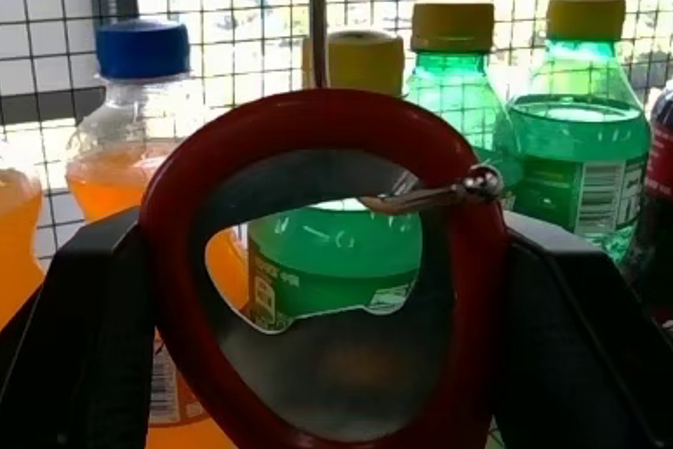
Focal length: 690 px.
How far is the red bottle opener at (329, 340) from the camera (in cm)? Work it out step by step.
Real span ≈ 4.1 cm
Edges: (158, 326), (494, 355)
Span in pixels = sqrt((494 - 158)^2 + (355 - 326)^2) = 337 px
Depth = focal length * real span / span in pixels = 690 * 4.1 / 337 = 8.4 cm
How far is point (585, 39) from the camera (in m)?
0.279
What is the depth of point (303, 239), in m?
0.205
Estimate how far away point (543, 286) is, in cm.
7.4
